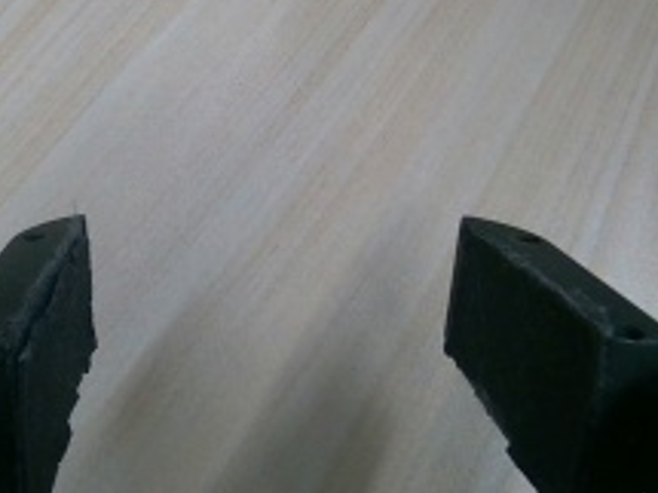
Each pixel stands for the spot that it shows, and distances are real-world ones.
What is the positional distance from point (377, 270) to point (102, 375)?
57 millimetres

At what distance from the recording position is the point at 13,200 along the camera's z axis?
13.0 centimetres

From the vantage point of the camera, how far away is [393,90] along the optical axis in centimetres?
15.4

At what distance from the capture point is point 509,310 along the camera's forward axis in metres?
0.083

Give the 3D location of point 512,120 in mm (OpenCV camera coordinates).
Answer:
(40, -28, 155)

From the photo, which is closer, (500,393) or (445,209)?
(500,393)

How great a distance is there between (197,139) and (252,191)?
17 mm

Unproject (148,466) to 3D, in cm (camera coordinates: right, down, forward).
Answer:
(-3.2, 3.9, 11.5)

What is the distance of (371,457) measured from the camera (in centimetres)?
12.3

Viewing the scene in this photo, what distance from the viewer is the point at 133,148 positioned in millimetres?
139

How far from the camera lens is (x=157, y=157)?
13.9 centimetres

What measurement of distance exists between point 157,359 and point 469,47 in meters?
0.102

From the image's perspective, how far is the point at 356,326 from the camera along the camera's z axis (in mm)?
132

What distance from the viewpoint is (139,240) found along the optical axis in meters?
0.131

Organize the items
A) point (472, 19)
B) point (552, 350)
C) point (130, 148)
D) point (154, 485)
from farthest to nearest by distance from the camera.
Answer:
point (472, 19)
point (130, 148)
point (154, 485)
point (552, 350)

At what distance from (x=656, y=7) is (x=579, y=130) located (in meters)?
0.044

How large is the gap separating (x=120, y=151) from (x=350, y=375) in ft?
0.219

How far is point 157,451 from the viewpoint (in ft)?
0.383

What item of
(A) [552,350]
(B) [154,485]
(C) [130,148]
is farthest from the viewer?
(C) [130,148]

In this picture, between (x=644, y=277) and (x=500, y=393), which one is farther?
(x=644, y=277)

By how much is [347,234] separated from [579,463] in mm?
73

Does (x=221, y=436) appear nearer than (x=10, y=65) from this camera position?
Yes

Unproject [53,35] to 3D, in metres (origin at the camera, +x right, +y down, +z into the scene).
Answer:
(-0.065, -0.050, 0.147)
